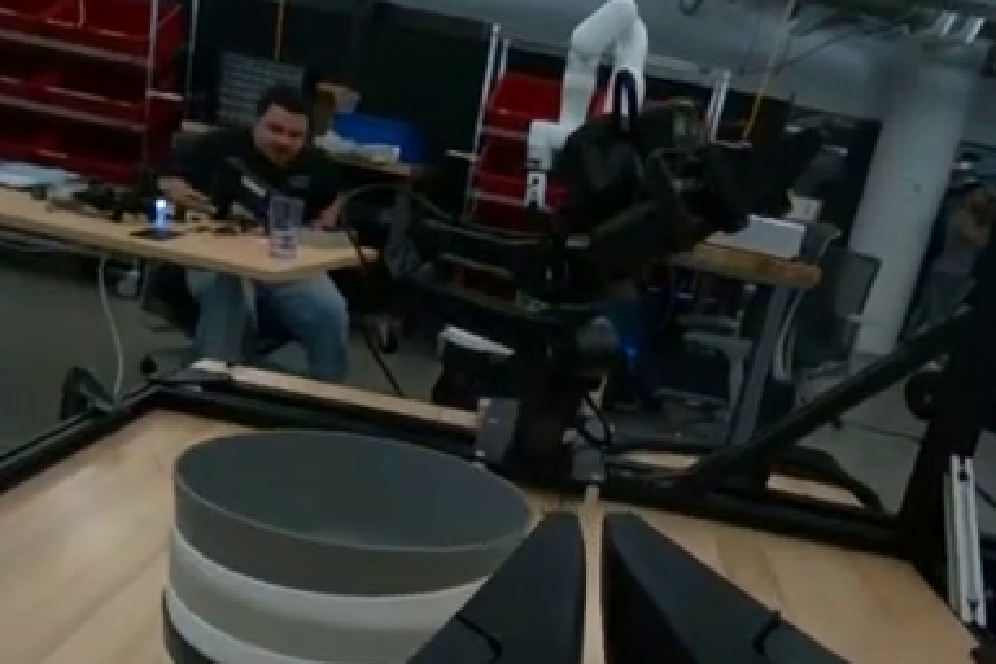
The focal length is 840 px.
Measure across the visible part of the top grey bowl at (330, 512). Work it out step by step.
Real size ~ 15.4 cm
Opposite edges: (177, 512), (530, 512)
Size in pixels = 530 - 177 = 353 px
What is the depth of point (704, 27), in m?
4.810
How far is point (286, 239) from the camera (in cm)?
231.7
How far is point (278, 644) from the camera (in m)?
0.313
